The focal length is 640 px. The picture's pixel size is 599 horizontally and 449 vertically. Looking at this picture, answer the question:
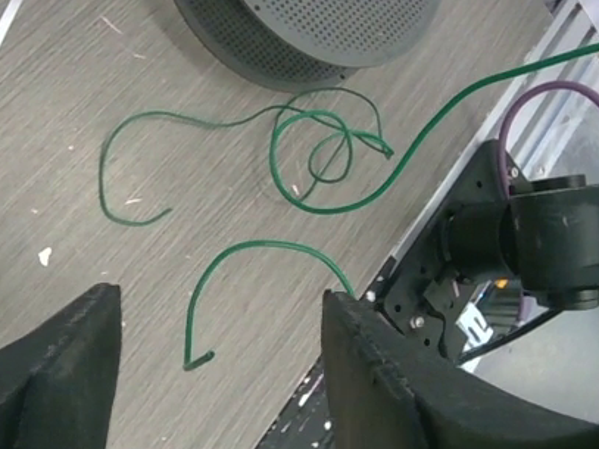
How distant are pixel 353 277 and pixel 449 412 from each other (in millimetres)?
420

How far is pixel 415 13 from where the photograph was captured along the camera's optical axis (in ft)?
1.50

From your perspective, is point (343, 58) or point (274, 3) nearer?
point (274, 3)

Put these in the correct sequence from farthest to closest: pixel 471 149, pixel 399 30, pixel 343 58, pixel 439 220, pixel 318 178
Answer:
pixel 471 149 > pixel 439 220 > pixel 318 178 > pixel 399 30 > pixel 343 58

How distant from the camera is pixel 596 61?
0.69 m

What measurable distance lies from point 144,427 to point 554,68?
0.52m

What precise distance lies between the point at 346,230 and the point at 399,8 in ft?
0.54

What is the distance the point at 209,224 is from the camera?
0.43m

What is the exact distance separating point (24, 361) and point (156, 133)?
333 millimetres

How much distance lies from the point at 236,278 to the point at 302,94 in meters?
0.15

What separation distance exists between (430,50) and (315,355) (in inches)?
11.01

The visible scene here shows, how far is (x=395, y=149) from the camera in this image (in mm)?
527

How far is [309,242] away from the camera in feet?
1.55

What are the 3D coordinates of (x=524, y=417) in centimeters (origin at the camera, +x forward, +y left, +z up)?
(7.4, -2.5, -2.2)

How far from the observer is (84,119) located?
0.38 m

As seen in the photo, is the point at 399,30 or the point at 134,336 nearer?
the point at 134,336

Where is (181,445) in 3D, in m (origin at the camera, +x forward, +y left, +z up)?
(0.402, 0.076, -0.142)

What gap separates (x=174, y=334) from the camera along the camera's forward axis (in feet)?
1.33

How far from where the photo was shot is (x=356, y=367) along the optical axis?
0.339ft

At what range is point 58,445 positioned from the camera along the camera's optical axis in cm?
8.6

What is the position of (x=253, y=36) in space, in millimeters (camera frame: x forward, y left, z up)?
(455, 34, 135)

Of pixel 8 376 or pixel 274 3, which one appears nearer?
pixel 8 376

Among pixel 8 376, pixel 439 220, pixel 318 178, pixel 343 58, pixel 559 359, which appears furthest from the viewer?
pixel 559 359
